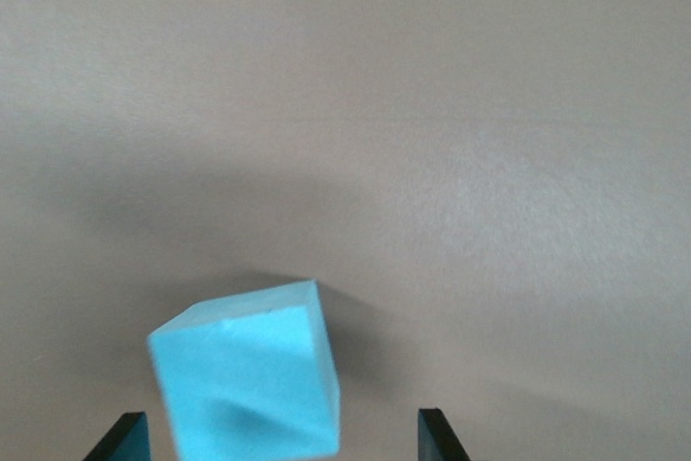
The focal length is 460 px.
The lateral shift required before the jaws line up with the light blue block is 1.4 centimeters to the left.
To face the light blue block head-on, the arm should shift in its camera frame up.
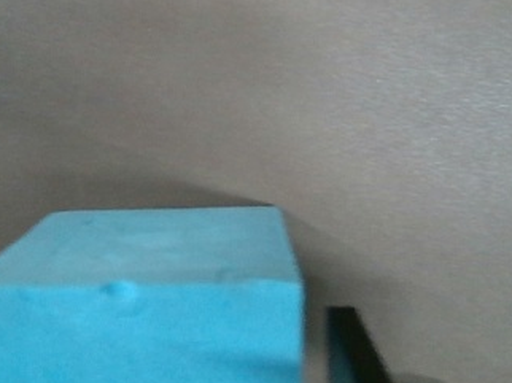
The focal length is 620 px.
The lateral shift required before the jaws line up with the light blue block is 0.4 centimeters to the left.
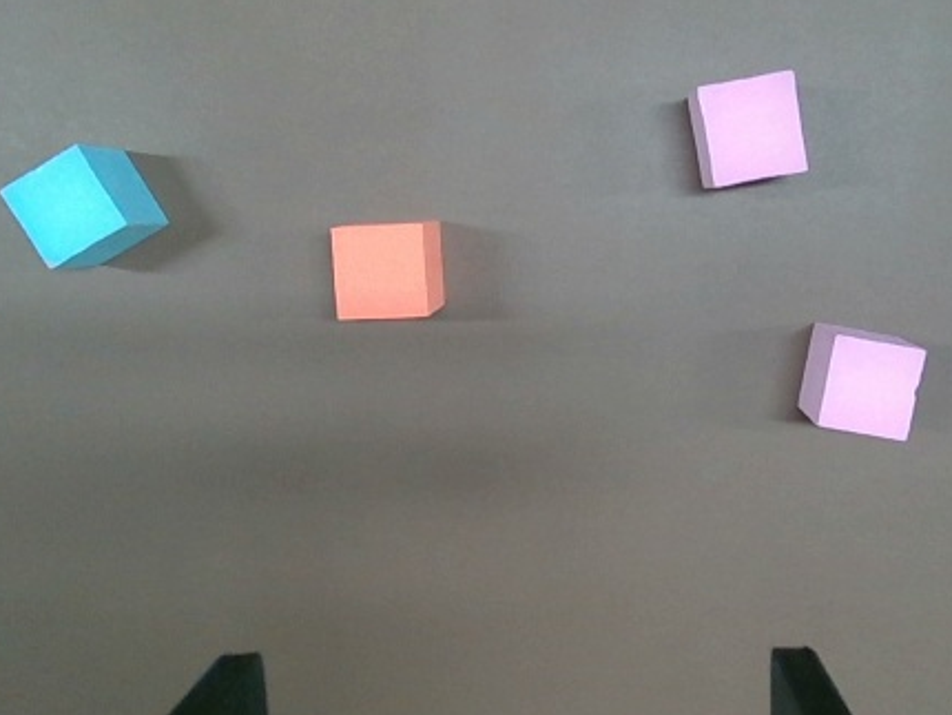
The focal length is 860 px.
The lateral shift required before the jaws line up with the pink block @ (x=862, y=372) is 19.6 centimeters to the right.
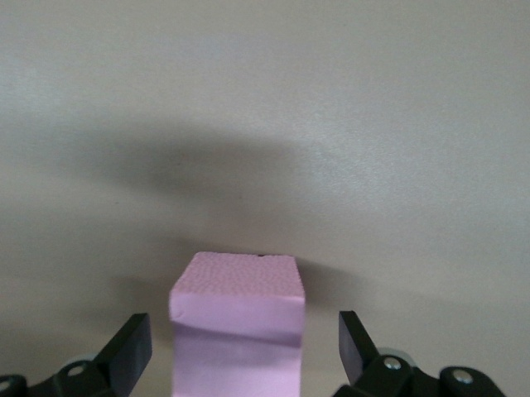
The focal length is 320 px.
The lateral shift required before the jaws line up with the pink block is 0.3 centimeters to the left.
